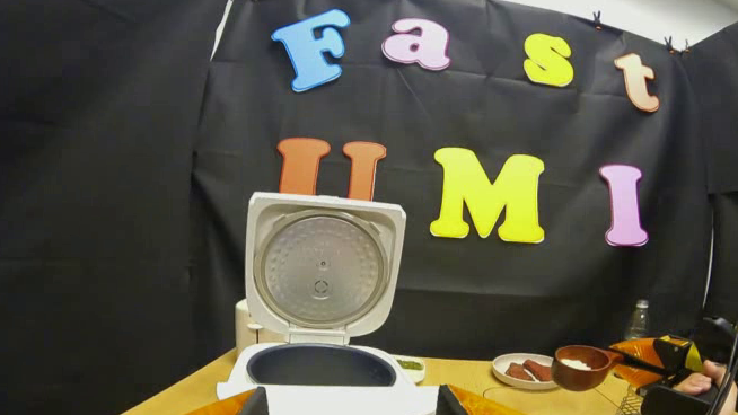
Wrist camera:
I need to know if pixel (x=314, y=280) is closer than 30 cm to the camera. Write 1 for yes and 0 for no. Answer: 0
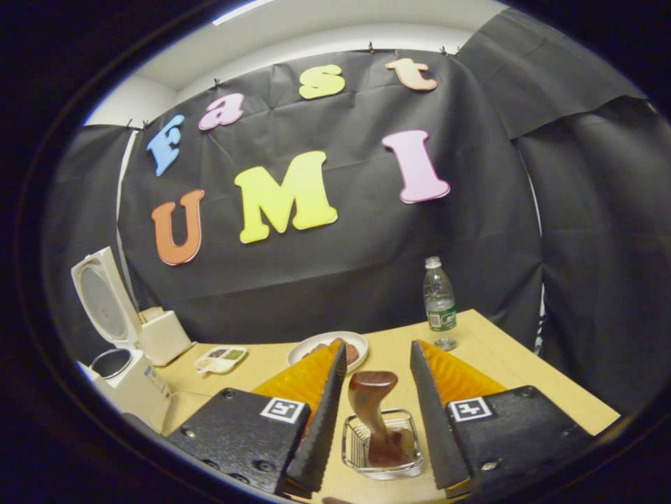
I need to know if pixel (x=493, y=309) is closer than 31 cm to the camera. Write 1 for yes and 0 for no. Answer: 0
